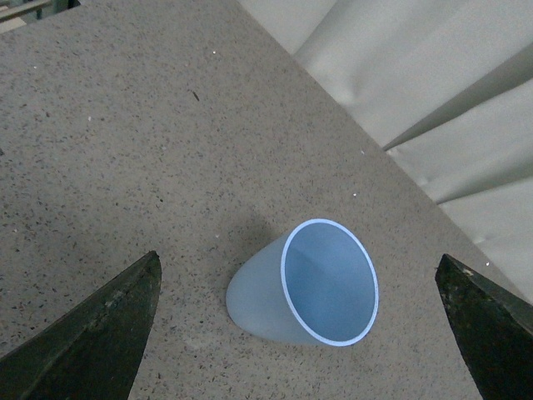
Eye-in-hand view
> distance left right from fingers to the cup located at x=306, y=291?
Best guess: 2.2 cm to the right.
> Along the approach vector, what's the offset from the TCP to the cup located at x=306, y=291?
11.9 cm in the pointing direction.
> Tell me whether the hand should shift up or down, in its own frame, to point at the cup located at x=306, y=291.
You'd move down.
